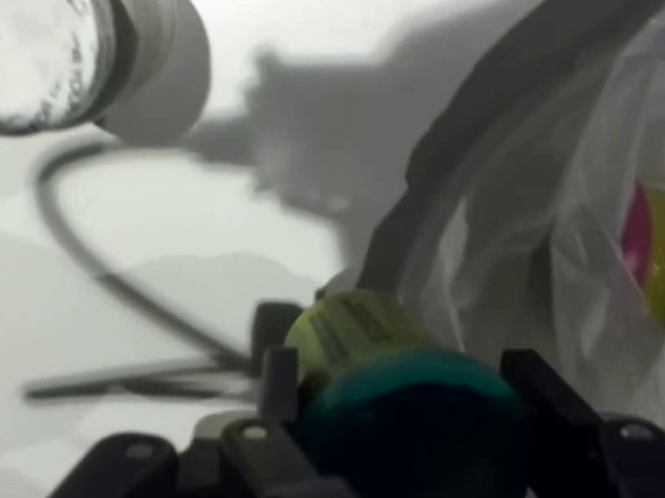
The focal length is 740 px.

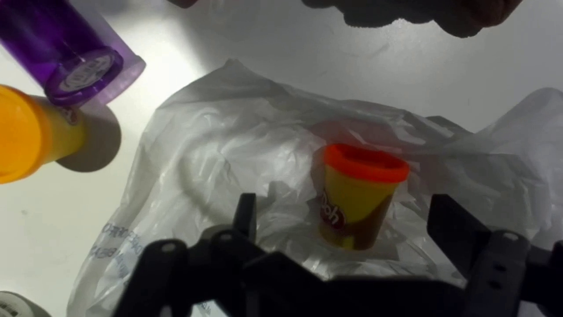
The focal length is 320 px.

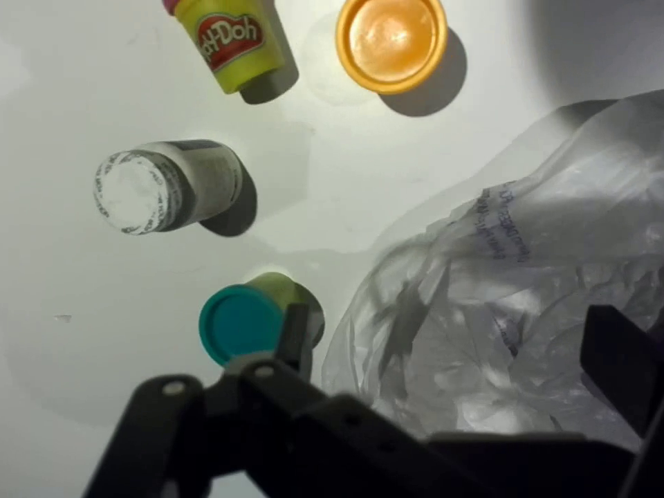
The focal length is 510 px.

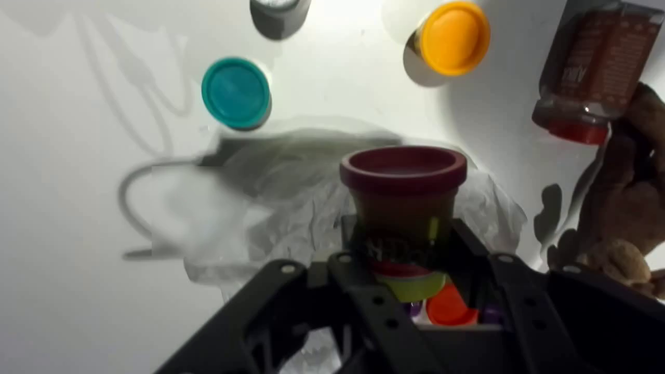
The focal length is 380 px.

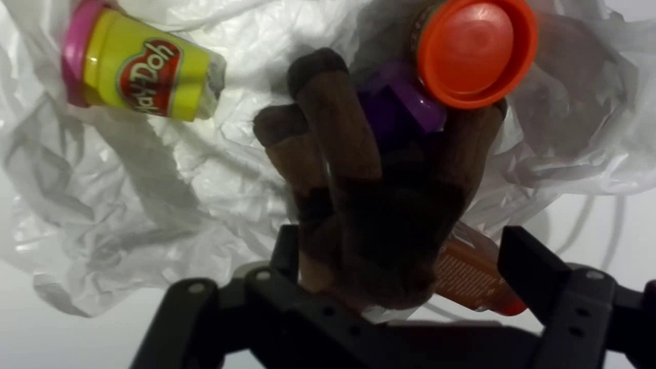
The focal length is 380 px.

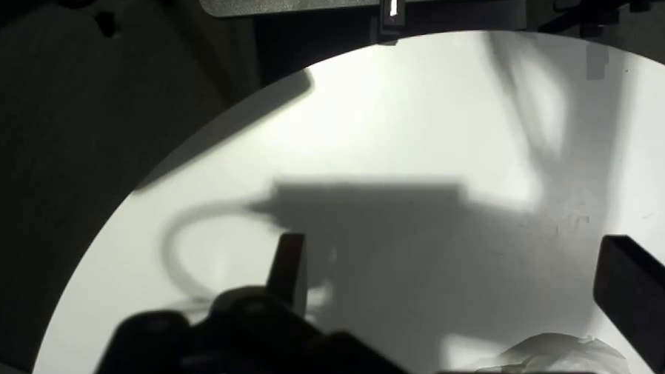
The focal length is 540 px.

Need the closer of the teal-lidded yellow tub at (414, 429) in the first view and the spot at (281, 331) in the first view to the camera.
The teal-lidded yellow tub at (414, 429) in the first view.
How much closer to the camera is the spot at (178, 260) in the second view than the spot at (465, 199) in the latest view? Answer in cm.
46.4 centimetres.
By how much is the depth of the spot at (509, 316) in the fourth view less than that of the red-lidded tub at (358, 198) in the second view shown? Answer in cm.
9.3 centimetres.
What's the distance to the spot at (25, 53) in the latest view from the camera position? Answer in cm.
146.4 centimetres.
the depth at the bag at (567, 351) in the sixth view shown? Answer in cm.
56.4 centimetres.
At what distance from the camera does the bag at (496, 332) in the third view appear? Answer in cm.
28.9 centimetres.
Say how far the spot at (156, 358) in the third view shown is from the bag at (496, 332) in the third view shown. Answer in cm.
23.7 centimetres.
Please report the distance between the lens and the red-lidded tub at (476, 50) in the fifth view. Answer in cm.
16.4 centimetres.
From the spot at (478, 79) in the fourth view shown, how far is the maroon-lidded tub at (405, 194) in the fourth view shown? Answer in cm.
25.4 centimetres.
